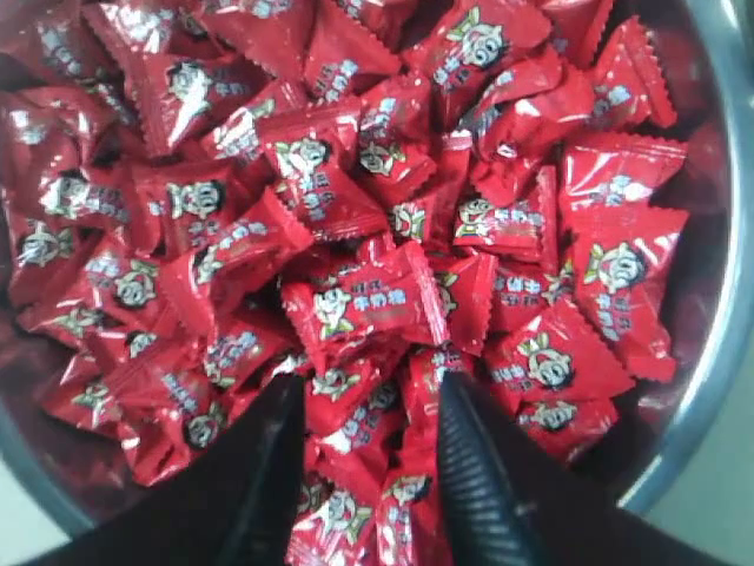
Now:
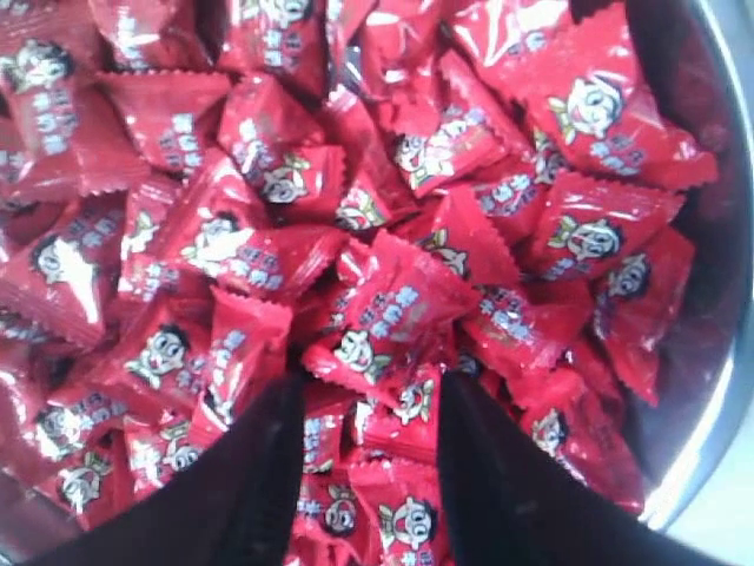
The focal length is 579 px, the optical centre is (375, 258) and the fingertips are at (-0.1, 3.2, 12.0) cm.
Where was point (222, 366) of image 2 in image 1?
[235, 237]
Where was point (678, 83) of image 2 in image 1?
[684, 300]
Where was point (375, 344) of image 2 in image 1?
[349, 310]
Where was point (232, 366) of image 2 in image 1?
[243, 242]
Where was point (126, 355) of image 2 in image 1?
[174, 179]
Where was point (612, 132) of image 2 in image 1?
[621, 293]
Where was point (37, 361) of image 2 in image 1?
[107, 134]
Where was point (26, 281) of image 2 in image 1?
[156, 75]
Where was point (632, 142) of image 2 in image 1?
[629, 311]
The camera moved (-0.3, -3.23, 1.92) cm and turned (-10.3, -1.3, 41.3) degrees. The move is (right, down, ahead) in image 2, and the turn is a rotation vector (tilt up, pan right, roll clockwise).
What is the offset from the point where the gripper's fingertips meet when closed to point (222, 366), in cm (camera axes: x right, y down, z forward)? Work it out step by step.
Match in image 1: (235, 237)
Lens distortion: small
With the camera's turn undone = (235, 237) rotated by (10.3, 1.3, -41.3) degrees = (232, 235)
Shift in y = 235 − 366 = -131 px
Pixels from centre = 235 − 258 = -23 px
Depth = (focal length × move down − pixels from centre × move ahead) ÷ shift = (579 × (-3.23) − (-23) × 1.92) ÷ (-131) = (-1870.17 − (-44.16)) ÷ (-131) = -1826.01 ÷ (-131) = 13.9 cm
Right of the camera = (x − centre x) × depth ÷ focal length = (222 − 375) × 13.9 ÷ 579 = -3.7 cm
Down from the camera = (y − centre y) × depth ÷ focal length = (366 − 258) × 13.9 ÷ 579 = 2.6 cm
Offset = (right, down, depth) − fingertips = (-3.7, 2.6, 13.9) − (-0.1, 3.2, 12.0) = (-3.6, -0.6, 1.9) cm
Between the fingers? no
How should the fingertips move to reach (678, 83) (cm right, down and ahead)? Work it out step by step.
Match in image 1: (684, 300)
Lens distortion: small
With the camera's turn undone = (684, 300) rotated by (10.3, 1.3, -41.3) degrees = (623, -26)
Shift in y = -26 − 83 = -109 px
Pixels from centre = -26 − 258 = -284 px
Depth = (focal length × move down − pixels from centre × move ahead) ÷ shift = (579 × (-3.23) − (-284) × 1.92) ÷ (-109) = (-1870.17 − (-545.28)) ÷ (-109) = -1324.89 ÷ (-109) = 12.2 cm
Right of the camera = (x − centre x) × depth ÷ focal length = (678 − 375) × 12.2 ÷ 579 = 6.4 cm
Down from the camera = (y − centre y) × depth ÷ focal length = (83 − 258) × 12.2 ÷ 579 = -3.7 cm
Offset = (right, down, depth) − fingertips = (6.4, -3.7, 12.2) − (-0.1, 3.2, 12.0) = (6.5, -6.9, 0.2) cm
Between the fingers? no
